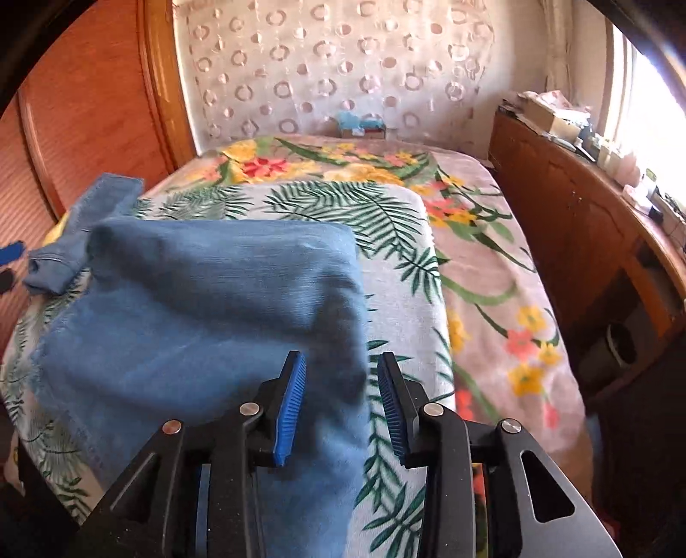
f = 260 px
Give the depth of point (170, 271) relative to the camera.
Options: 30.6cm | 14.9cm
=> 14.9cm
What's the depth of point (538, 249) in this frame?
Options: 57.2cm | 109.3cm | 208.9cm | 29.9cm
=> 109.3cm
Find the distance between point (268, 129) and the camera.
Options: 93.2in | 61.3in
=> 61.3in
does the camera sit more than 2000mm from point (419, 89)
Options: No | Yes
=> No
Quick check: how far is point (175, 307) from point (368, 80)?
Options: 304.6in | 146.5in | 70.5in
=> 70.5in
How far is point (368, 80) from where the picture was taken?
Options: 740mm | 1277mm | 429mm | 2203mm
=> 1277mm
